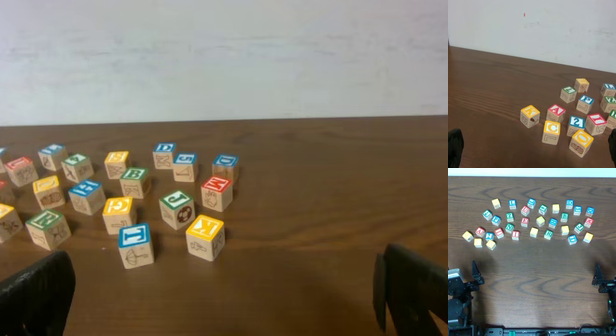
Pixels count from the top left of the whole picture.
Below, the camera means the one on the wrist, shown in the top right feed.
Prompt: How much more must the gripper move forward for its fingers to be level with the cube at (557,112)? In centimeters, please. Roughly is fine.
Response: 19 cm.

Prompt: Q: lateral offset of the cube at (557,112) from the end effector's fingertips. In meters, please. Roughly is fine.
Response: Right: 0.05 m.

